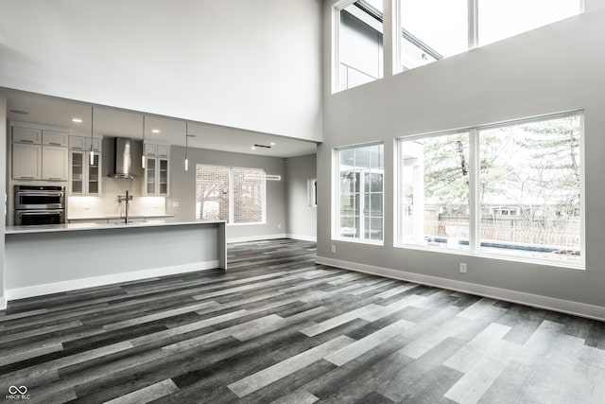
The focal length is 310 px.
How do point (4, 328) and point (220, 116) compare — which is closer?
point (4, 328)

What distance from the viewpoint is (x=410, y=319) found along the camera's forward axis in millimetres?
3236

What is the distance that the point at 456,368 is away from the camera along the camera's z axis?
2295 millimetres

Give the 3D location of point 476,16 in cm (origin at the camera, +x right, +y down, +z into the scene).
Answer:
(231, -245, 416)

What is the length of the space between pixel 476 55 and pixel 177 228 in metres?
5.10

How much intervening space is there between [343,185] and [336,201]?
323mm

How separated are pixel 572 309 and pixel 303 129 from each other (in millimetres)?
4526

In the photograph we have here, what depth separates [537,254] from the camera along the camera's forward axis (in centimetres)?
370

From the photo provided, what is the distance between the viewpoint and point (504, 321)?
10.5ft

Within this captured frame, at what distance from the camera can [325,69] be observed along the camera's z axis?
6.11 m

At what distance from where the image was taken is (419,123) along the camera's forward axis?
466 centimetres

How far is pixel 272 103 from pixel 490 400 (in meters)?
4.80

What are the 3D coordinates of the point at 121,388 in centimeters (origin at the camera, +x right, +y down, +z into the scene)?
(-117, 121, 204)

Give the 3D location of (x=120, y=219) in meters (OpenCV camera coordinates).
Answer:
(-3.97, 0.37, 6.86)

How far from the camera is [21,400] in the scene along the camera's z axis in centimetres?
192

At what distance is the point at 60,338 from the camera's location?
279 cm

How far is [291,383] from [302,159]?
315 inches

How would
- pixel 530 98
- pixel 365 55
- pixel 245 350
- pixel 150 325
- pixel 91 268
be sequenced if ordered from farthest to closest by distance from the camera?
pixel 365 55
pixel 91 268
pixel 530 98
pixel 150 325
pixel 245 350

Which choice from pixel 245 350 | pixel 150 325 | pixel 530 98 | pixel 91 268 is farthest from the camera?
pixel 91 268

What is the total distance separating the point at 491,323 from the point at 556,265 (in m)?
1.13

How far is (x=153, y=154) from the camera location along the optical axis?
746 cm

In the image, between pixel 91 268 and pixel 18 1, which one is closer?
pixel 18 1

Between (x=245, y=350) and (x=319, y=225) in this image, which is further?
(x=319, y=225)
